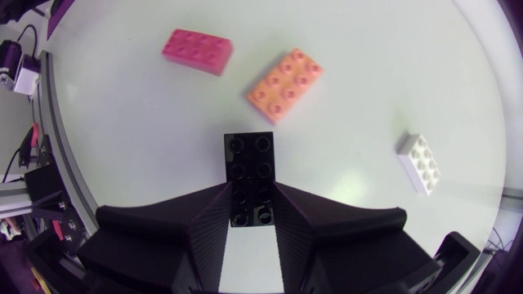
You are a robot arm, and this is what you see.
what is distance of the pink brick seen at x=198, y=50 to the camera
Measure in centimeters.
14.4 cm.

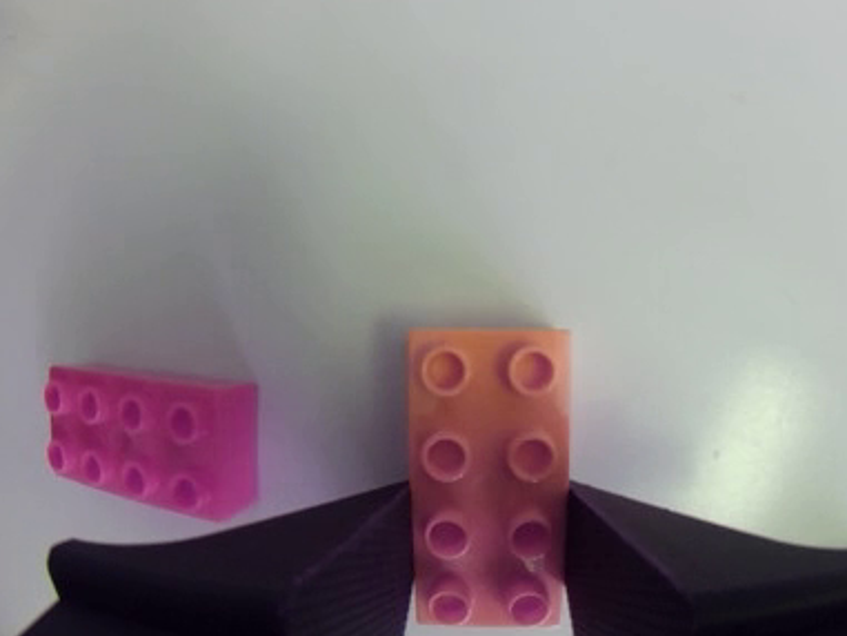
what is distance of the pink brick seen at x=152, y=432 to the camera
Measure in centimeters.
9.6 cm.

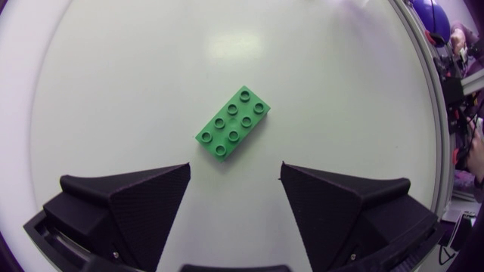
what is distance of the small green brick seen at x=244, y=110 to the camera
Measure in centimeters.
14.5 cm.

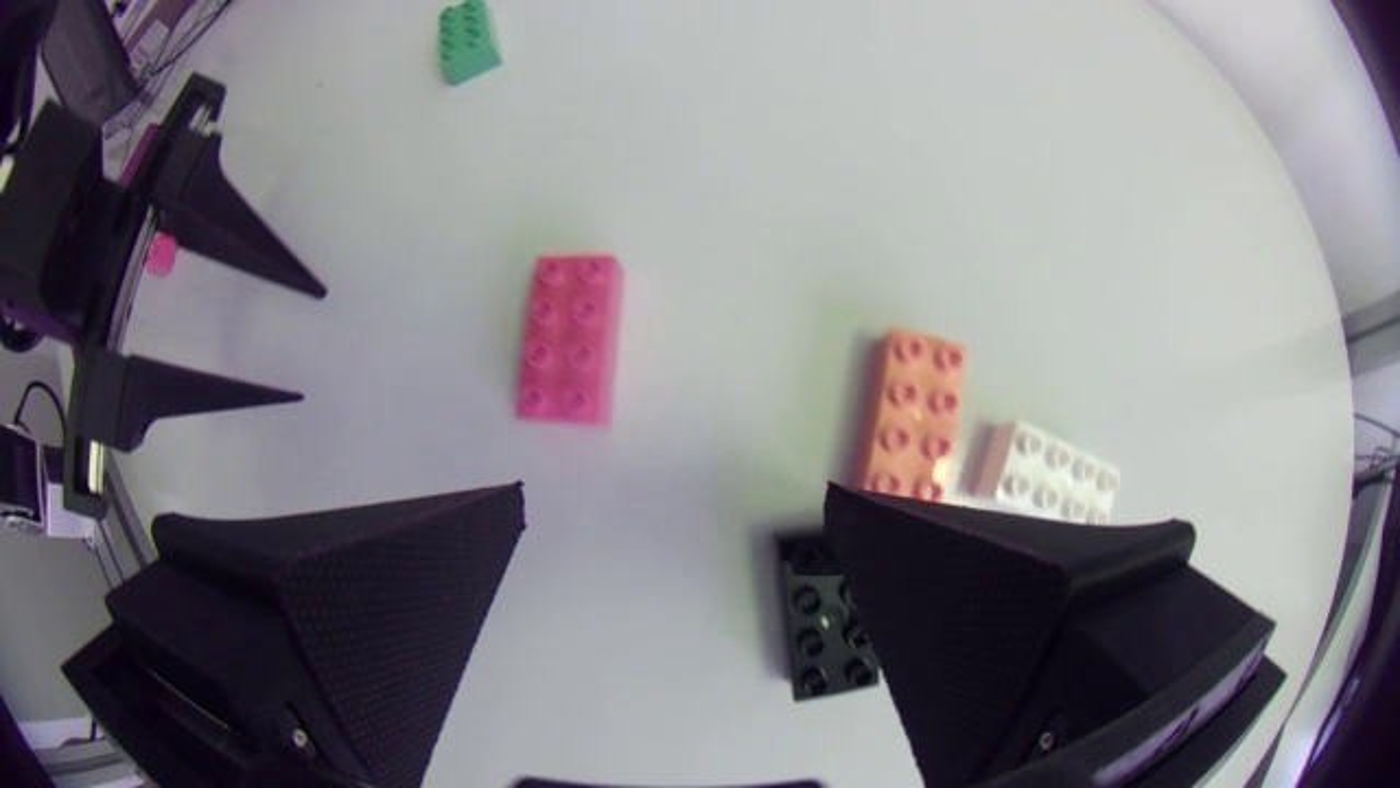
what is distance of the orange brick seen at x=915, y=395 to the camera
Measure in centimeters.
15.6 cm.

